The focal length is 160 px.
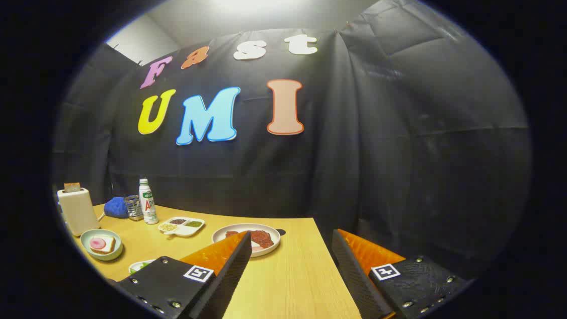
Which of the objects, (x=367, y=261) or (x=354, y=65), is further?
(x=354, y=65)

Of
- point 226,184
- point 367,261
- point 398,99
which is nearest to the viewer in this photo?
point 367,261

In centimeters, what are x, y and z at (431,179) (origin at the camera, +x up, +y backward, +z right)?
(-8.3, -47.3, 61.0)

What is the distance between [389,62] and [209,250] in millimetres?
802

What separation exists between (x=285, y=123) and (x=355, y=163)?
334 mm

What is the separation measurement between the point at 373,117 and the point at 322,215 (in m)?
0.490

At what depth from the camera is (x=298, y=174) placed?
0.638 meters

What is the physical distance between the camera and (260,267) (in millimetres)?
258

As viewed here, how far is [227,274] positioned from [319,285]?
0.758 feet

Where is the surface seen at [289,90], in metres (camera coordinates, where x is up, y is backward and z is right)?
(0.342, -0.658, 0.019)

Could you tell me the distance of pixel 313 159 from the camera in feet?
2.109

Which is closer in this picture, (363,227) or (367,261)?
(367,261)

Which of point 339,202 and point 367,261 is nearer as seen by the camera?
point 367,261

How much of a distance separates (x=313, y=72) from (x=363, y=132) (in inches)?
14.49

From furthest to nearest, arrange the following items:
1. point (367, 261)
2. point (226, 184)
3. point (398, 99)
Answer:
1. point (226, 184)
2. point (398, 99)
3. point (367, 261)

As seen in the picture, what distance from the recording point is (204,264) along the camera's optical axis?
2.51 inches

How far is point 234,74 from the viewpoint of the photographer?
694 millimetres

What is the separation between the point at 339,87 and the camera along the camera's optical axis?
58.6 centimetres

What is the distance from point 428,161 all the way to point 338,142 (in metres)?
0.406

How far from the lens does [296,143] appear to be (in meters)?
0.648

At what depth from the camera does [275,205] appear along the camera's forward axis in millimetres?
633

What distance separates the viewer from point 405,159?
53.0cm

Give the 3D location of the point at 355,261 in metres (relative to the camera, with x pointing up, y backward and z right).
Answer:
(-0.063, -0.067, 0.039)
